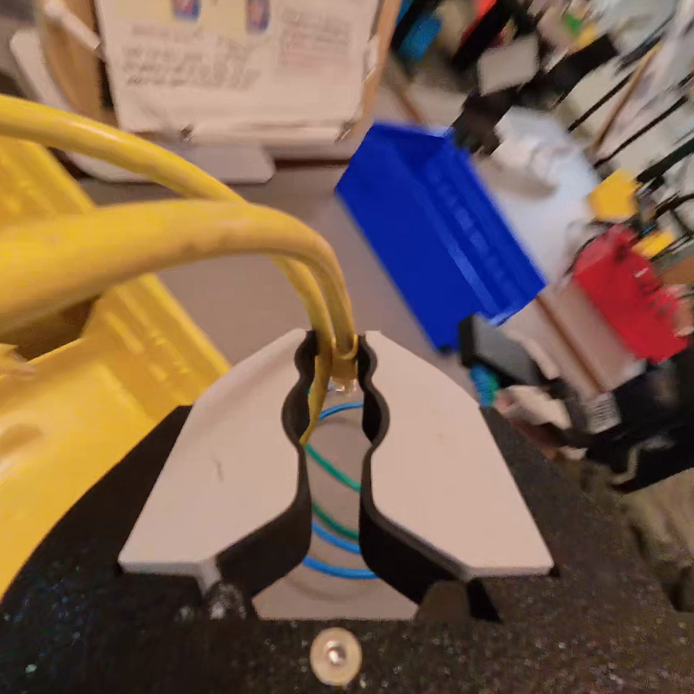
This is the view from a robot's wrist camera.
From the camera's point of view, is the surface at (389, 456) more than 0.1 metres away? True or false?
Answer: false
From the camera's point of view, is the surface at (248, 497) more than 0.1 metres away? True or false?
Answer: false
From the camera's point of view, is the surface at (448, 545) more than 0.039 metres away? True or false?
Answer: true
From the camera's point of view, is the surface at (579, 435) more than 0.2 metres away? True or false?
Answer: true
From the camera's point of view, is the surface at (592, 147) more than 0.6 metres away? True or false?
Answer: true
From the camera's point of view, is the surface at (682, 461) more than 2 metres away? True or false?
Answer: false
